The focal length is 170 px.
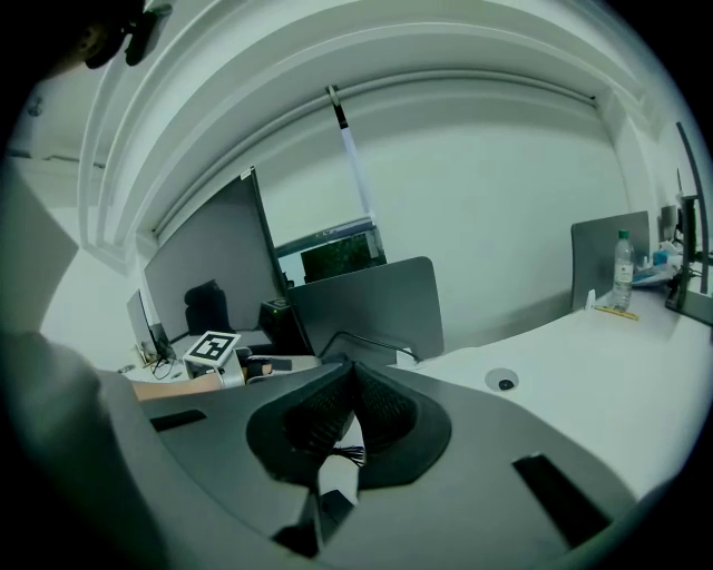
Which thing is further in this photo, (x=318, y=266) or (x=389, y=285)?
(x=318, y=266)

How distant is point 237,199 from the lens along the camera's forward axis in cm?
21.9

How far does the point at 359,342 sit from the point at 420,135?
0.74 meters

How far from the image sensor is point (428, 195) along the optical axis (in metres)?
0.53

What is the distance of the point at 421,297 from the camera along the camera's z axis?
0.33 meters

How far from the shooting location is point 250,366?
0.599 ft

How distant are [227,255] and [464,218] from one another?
68.9cm

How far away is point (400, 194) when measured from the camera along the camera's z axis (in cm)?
55.3

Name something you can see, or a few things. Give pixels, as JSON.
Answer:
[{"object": "bottle", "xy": [621, 267]}]

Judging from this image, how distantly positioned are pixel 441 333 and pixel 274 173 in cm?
87.2

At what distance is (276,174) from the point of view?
63.5cm

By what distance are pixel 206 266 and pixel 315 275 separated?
439 mm

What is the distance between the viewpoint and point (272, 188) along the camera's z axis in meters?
0.65

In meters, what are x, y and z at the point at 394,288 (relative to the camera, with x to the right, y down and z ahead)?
(0.081, 0.014, 0.338)

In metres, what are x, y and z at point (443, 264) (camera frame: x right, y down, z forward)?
(0.320, -0.063, 0.563)

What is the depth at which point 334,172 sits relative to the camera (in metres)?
0.59

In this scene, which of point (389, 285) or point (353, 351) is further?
point (353, 351)

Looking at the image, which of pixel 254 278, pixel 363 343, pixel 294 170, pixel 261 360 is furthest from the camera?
pixel 294 170
